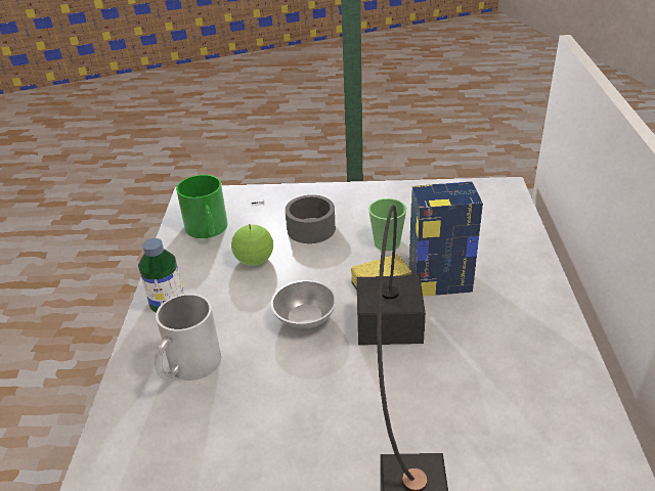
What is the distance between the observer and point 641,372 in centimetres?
88.5

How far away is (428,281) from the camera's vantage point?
1049mm

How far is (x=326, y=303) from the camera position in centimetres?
104.4

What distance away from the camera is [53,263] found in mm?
2699

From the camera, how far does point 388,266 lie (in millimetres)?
1079

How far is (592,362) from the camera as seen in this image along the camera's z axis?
3.069 ft

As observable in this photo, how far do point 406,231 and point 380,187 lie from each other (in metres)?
0.164

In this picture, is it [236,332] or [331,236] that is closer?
[236,332]

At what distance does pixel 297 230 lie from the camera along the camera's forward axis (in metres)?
1.189

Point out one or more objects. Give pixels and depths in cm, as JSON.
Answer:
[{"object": "cup", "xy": [379, 223], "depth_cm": 113.0}, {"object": "box", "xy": [444, 236], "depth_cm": 99.7}, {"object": "bottle", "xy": [159, 273], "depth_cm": 101.6}]

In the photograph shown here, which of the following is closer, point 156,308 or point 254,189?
point 156,308

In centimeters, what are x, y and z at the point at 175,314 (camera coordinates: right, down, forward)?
(-22.2, 10.1, 95.8)

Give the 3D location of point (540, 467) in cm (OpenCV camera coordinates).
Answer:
(26.5, 27.7, 80.2)

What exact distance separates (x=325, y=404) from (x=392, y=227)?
36.1cm

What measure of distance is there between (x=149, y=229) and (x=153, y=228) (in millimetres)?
14

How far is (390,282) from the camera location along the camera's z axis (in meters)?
0.970

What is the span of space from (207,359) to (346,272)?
30.4cm

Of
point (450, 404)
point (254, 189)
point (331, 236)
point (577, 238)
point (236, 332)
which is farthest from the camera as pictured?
point (254, 189)
